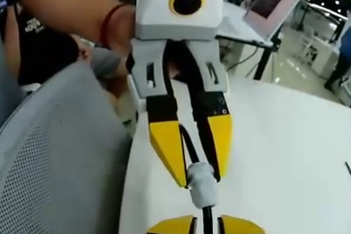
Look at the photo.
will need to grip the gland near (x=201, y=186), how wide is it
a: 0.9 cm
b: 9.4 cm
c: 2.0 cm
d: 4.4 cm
c
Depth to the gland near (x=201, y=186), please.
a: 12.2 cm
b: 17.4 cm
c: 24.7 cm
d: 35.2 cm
a
